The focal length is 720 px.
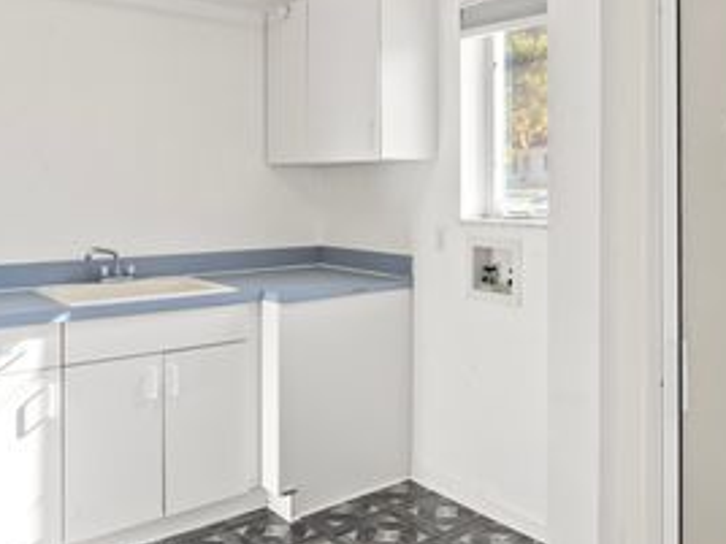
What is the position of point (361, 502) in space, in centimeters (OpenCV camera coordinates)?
(1, 92, 302)

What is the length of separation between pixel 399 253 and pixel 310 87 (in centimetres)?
84

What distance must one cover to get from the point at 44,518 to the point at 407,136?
6.02ft

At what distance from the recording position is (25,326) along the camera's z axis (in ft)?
7.85

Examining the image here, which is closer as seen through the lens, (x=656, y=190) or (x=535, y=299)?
(x=656, y=190)

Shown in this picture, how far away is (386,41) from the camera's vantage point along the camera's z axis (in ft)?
9.14

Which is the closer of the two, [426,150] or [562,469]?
[562,469]

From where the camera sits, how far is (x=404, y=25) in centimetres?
283

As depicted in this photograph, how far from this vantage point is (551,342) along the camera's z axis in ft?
4.57

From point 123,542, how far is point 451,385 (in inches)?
52.3

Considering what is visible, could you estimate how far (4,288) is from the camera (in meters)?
2.90

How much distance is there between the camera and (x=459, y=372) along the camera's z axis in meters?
2.96

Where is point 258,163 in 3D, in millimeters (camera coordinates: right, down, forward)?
(-491, -539, 3513)

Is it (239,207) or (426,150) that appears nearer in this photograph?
(426,150)

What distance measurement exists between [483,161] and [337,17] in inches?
34.4

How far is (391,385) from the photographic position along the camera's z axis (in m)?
3.12

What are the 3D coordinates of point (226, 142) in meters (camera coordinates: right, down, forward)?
(-0.63, -0.62, 3.41)

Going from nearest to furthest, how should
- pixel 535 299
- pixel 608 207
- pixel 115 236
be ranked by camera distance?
pixel 608 207 < pixel 535 299 < pixel 115 236

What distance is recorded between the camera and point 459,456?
298 cm

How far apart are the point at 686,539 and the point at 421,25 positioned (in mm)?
2172

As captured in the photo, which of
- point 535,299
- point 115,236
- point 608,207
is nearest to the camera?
point 608,207

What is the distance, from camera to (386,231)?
3290 mm

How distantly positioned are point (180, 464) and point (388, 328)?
957 mm
